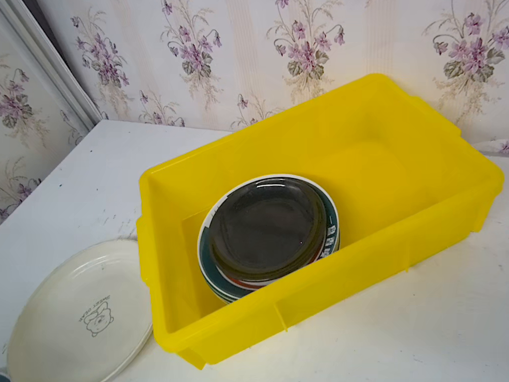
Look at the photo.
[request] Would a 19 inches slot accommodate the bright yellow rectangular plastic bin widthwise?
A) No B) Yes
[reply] B) Yes
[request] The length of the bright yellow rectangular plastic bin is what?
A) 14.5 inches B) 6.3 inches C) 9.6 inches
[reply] A) 14.5 inches
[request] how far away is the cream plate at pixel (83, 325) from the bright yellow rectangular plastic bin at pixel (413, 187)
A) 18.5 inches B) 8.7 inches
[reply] A) 18.5 inches
